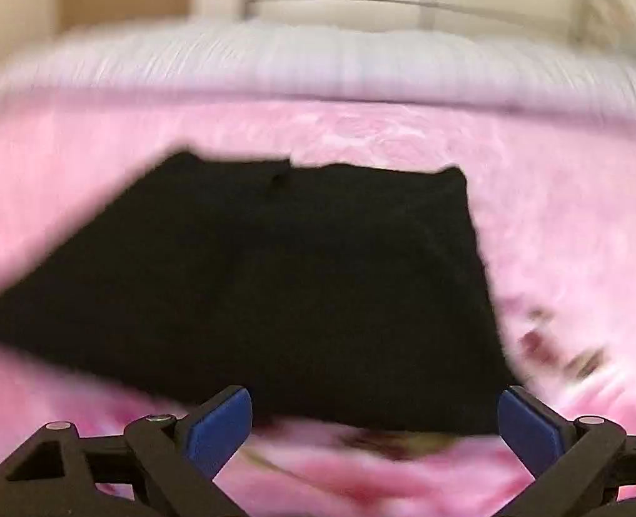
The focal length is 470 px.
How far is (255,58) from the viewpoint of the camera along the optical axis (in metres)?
1.01

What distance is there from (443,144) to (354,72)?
33.7 cm

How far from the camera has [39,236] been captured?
0.46 metres

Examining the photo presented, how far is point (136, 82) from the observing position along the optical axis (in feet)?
3.37

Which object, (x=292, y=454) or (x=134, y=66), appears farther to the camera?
(x=134, y=66)

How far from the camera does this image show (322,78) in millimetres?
979

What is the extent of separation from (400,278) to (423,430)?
13.5 cm

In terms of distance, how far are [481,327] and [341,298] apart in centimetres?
10.0

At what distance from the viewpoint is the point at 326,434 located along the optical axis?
24.2 centimetres

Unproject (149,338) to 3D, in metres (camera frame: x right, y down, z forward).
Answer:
(-0.111, 0.050, 0.286)

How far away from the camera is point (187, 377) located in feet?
0.84

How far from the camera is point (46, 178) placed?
0.62 metres

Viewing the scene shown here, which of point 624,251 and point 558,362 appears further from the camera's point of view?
point 624,251

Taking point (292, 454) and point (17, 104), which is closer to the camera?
point (292, 454)

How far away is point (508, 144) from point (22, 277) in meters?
0.78

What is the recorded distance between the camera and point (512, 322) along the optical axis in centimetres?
33.7

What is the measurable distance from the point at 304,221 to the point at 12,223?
37.6 centimetres

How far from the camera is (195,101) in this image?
978 millimetres

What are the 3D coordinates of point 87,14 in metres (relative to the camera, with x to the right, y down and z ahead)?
(-1.367, -1.407, 2.185)

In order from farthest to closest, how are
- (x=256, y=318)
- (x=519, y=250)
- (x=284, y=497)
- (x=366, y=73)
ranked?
(x=366, y=73) → (x=519, y=250) → (x=256, y=318) → (x=284, y=497)

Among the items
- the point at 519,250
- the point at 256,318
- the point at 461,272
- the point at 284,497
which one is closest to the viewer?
the point at 284,497

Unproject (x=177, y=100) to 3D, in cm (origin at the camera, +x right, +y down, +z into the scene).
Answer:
(-32.6, -36.1, 99.1)

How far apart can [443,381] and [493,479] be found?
0.07 metres
